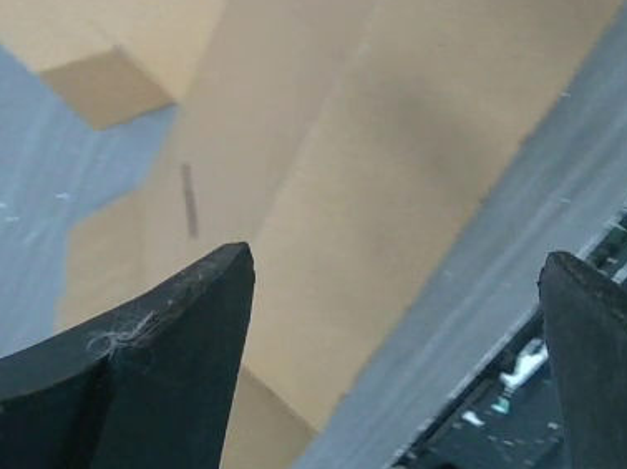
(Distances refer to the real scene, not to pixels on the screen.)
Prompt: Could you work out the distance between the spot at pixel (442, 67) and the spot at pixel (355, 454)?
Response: 0.299 m or so.

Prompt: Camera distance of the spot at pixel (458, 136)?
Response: Roughly 0.188 m.

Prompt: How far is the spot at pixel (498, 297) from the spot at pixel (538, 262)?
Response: Close to 0.030 m.

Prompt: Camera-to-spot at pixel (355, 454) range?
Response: About 0.416 m.

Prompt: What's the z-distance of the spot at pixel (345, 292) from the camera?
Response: Estimated at 0.226 m.

